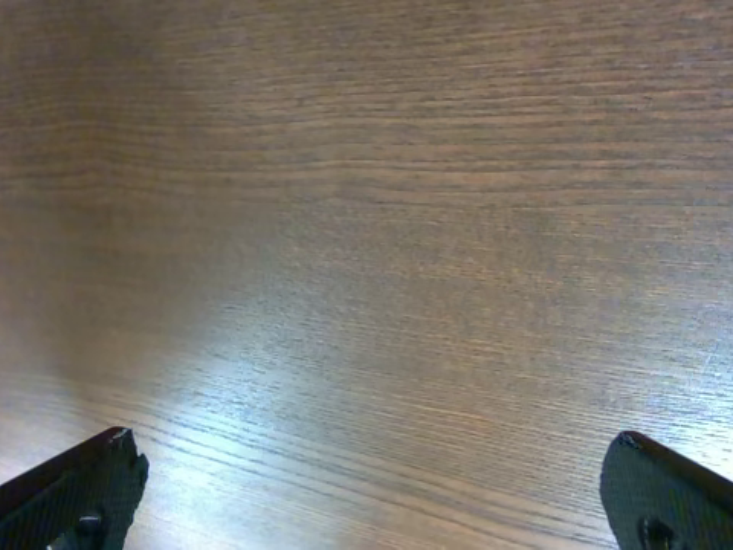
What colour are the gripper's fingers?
Black or dark grey

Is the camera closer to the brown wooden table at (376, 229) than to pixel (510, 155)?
No

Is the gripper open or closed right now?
The gripper is open, with its two fingers spread wide apart.

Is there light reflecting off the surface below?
Yes, there are bright reflections.

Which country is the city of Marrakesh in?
Morocco

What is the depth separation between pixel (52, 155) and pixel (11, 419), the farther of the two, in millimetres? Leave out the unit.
109

